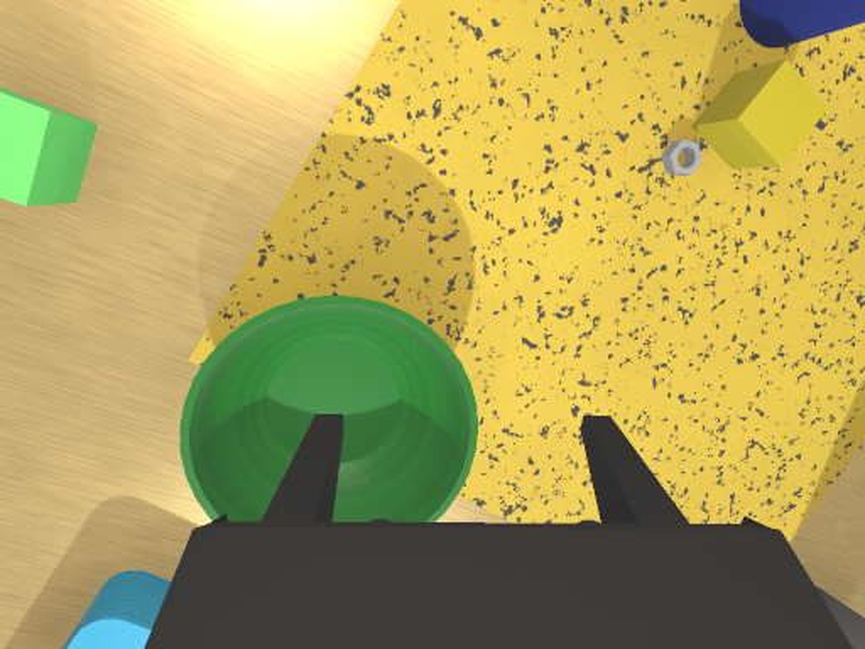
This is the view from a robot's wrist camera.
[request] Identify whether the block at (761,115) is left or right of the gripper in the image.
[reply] right
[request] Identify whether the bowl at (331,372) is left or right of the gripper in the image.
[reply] left
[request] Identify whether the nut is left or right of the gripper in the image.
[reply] right
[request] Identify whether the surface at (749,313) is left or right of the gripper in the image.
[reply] right
